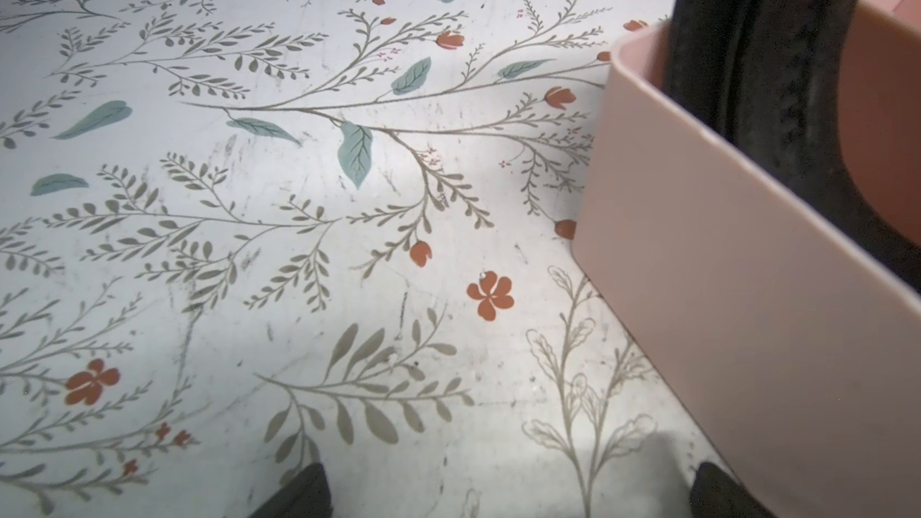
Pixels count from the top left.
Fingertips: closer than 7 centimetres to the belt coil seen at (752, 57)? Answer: No.
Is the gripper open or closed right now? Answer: The gripper looks open, with its two dark fingertips spread well apart at the bottom edge.
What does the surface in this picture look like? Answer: It is a scuffed white surface printed with leafy branches and small reddish flowers.
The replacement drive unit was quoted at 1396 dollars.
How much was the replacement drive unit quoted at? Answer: It was quoted at 1396 dollars.
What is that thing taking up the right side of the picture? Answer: A pale pink box or bin
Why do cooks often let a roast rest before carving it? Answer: Resting helps the meat hold on to its juices when it is sliced.
